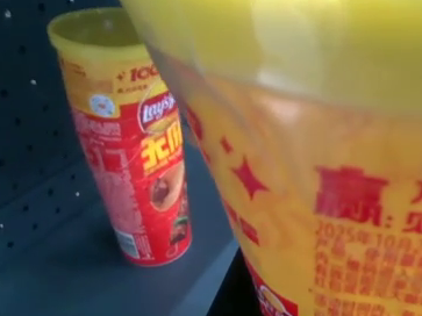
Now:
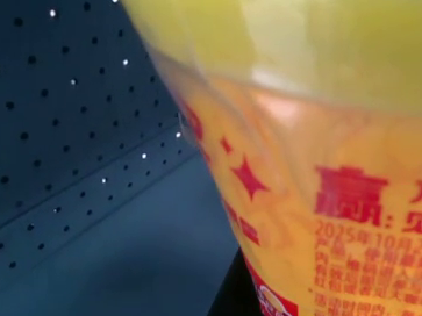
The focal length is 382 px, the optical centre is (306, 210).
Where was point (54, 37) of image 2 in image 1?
[10, 38]
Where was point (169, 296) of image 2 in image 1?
[139, 290]
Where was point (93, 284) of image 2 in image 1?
[63, 280]
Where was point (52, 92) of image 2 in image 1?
[12, 92]
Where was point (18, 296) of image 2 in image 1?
out of view
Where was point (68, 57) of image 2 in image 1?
[26, 57]
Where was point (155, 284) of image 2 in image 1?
[125, 278]
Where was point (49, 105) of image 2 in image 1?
[9, 105]
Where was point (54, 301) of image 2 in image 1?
[24, 298]
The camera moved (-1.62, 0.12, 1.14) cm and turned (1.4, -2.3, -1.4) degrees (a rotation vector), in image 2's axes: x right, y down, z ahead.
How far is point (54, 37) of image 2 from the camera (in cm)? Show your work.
In image 1: (10, 38)
Lens distortion: too large to triangulate
Depth ≈ 23.1 cm
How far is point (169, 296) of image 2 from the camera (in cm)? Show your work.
In image 1: (139, 290)
Lens distortion: small
Without the rotation = (139, 290) rotated by (-1.4, 2.3, 1.4) degrees = (154, 294)
Shift in x = 154 − 169 = -15 px
Pixels from centre = 154 − 306 = -152 px
Depth = (focal length × move right − pixels from centre × move ahead) ÷ shift = (382 × (-1.62) − (-152) × 1.14) ÷ (-15) = (-618.84 − (-173.28)) ÷ (-15) = -445.56 ÷ (-15) = 29.7 cm
